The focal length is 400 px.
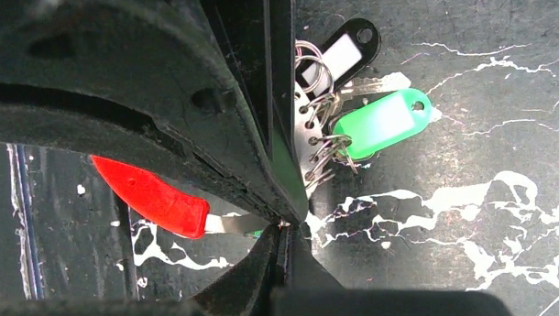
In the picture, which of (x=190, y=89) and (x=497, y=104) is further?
(x=497, y=104)

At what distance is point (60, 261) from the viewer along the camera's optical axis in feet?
0.826

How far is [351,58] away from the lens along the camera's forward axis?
0.631 feet

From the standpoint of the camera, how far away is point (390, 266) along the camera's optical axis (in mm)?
196

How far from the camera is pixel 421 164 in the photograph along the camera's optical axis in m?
0.190

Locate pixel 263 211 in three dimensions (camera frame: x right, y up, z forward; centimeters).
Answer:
(-0.5, -1.8, 13.1)

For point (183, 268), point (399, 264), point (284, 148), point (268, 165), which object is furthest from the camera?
point (183, 268)

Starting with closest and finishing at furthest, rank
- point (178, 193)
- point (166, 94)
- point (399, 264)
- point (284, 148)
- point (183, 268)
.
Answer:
point (166, 94)
point (284, 148)
point (178, 193)
point (399, 264)
point (183, 268)

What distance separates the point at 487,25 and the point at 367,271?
130 mm

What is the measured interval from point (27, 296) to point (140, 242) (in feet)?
0.293

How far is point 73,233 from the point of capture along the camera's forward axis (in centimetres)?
24.7

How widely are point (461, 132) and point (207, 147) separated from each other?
139 millimetres

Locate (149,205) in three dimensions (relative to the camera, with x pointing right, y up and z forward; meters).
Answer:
(-0.054, -0.020, 0.168)

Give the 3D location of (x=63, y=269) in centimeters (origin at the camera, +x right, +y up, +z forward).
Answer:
(-13.5, -7.0, 25.1)

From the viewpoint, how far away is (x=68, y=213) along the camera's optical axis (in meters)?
0.248

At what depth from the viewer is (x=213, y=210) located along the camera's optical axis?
215 millimetres

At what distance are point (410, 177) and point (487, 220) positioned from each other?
0.042 metres

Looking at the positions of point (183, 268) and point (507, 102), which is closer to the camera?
point (507, 102)

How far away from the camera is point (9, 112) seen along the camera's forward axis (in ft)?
0.208

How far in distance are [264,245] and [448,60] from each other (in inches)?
5.08

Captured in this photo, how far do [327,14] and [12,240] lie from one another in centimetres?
23.4

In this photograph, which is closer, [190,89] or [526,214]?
[190,89]

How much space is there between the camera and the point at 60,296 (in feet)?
0.831
